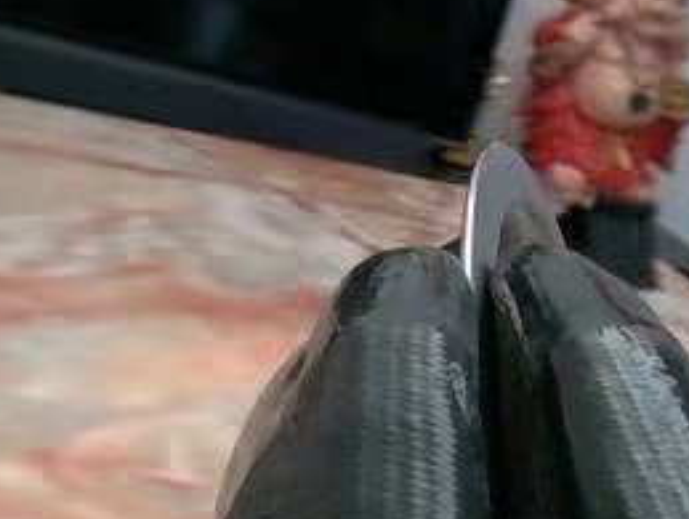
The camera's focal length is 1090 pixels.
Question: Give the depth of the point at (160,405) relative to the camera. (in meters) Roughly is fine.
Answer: 0.47 m or so.

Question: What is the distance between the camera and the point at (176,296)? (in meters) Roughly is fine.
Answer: Its depth is about 0.58 m.

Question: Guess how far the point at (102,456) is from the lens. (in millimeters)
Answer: Approximately 422 mm.

